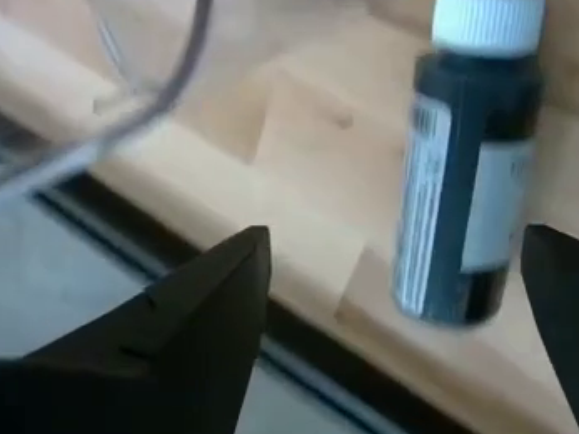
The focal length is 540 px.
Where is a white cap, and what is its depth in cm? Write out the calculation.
Position in the image: (488, 17)
Edge pixels: (434, 17), (541, 25)
Apparent span = √((541 - 434)² + (25 - 17)²) = 107 px
Actual span ≈ 2.7 cm
Distance from the camera = focal length × actual span / apparent span = 540 × 2.7 / 107 = 13.6 cm
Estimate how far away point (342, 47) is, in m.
0.185
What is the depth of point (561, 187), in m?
0.167
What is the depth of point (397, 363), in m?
0.221
